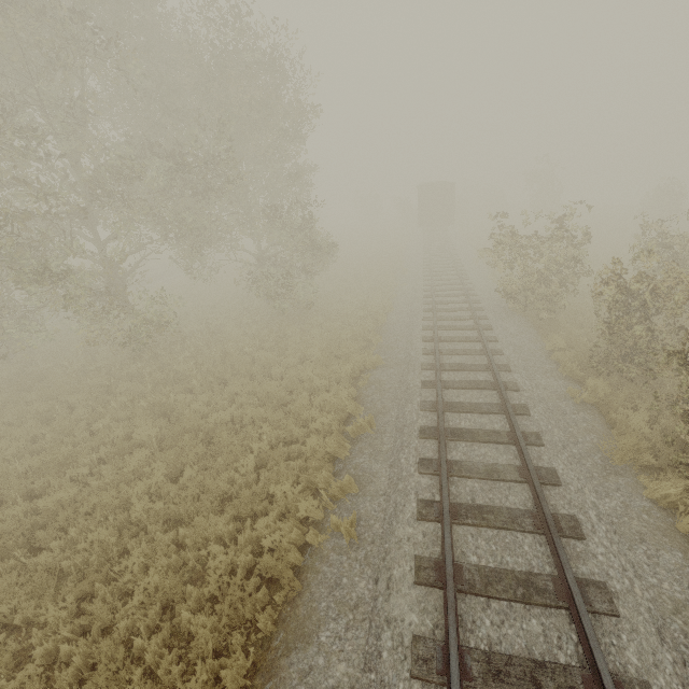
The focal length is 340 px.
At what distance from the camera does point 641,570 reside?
489cm

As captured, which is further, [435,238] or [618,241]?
[435,238]

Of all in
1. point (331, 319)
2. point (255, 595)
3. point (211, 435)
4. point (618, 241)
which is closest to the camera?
point (255, 595)

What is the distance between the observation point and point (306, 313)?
17391 millimetres

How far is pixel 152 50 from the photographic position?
42.8ft

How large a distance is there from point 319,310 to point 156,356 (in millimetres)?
7559

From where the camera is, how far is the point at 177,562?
6090 millimetres

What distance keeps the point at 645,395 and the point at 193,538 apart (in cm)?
1090

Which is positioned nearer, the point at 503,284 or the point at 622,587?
the point at 622,587

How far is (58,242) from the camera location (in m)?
10.8

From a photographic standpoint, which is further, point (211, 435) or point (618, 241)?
point (618, 241)

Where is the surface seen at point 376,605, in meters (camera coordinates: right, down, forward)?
(0.44, 3.61, 4.77)

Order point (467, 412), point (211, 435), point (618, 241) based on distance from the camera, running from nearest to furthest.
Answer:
1. point (467, 412)
2. point (211, 435)
3. point (618, 241)

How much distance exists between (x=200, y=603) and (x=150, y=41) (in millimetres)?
17732

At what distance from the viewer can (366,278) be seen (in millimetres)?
22766

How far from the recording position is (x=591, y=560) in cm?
493

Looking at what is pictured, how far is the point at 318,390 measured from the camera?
36.5 feet

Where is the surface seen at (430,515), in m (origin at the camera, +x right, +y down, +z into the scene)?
(1.44, 2.87, 5.79)

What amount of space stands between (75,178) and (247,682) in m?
17.0

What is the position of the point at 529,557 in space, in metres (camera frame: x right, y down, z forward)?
(2.71, 3.12, 5.05)

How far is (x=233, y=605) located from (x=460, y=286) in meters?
16.4

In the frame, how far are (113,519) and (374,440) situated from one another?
5.72m

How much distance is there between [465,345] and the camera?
11641 millimetres
